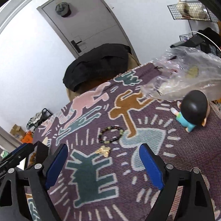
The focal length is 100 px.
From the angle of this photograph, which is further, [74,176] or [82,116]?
[82,116]

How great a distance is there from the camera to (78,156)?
0.280 meters

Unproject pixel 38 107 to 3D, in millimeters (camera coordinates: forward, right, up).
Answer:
(1714, -1422, 88)

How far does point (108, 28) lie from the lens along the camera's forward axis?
1.251 m

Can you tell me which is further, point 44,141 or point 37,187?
point 44,141

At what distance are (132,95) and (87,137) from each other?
20.4cm

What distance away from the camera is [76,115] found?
44.1 cm

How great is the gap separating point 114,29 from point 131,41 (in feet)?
1.100

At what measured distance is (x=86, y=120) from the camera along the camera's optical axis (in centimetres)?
37.9

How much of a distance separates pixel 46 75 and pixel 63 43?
62.0cm

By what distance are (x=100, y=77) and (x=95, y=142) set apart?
1.572 feet

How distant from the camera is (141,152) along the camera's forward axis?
0.109 m

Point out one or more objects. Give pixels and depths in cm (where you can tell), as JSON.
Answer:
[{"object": "black garment", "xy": [99, 63], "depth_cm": 61.6}, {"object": "crumpled clear plastic bag", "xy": [192, 75]}, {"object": "dark beaded bracelet", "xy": [111, 134]}, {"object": "purple patterned cloth", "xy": [186, 153], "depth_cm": 15.4}]

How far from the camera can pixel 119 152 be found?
233 millimetres

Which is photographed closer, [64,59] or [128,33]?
[128,33]

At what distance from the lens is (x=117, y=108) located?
345mm

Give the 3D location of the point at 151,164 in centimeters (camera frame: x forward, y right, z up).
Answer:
(7.9, 3.8, -4.7)

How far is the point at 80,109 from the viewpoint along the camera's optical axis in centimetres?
46.1
